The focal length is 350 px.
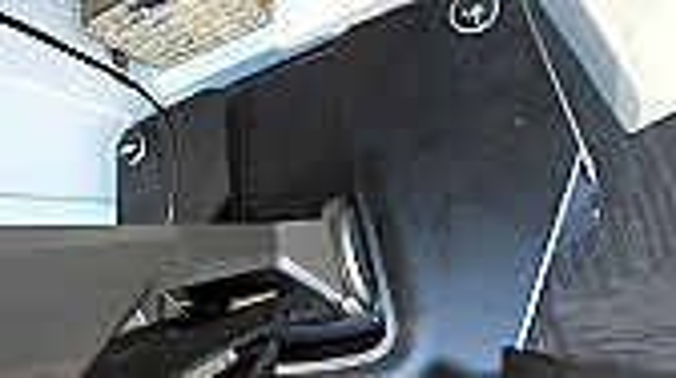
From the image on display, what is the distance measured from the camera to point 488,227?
377 mm

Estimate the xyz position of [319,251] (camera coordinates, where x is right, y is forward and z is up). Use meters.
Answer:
(-0.007, 0.307, -0.052)

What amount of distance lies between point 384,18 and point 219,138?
0.968 feet

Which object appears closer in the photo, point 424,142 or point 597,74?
point 424,142

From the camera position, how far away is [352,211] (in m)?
0.379

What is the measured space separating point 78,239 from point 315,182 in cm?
36.7

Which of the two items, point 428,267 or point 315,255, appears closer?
point 315,255

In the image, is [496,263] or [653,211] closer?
[496,263]

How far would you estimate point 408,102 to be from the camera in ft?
1.440

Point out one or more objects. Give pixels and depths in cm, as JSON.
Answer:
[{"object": "woven basket", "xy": [171, 26], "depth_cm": 68.0}]

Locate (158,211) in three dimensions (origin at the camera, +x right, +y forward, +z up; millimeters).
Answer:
(-266, 553, -30)

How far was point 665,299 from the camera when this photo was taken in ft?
1.827

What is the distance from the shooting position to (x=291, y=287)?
285 mm

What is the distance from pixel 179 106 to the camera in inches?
23.04

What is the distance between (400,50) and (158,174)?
1.361ft

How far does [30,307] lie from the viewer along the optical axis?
11.5 centimetres

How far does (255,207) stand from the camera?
0.517 meters

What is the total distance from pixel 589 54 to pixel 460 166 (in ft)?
1.074
